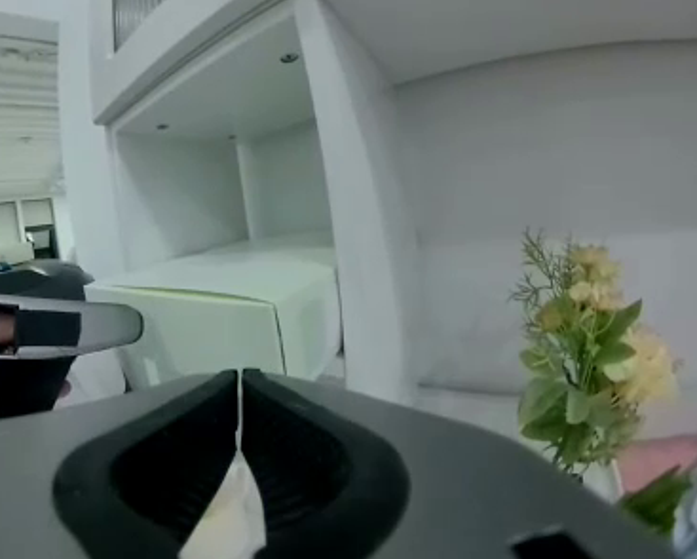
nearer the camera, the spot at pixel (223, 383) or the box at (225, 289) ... the spot at pixel (223, 383)
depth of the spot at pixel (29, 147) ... 162.9cm
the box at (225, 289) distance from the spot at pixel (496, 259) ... 34.0cm
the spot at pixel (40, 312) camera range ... 8.5cm
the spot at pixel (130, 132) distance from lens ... 23.8cm
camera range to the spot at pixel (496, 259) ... 37.0cm
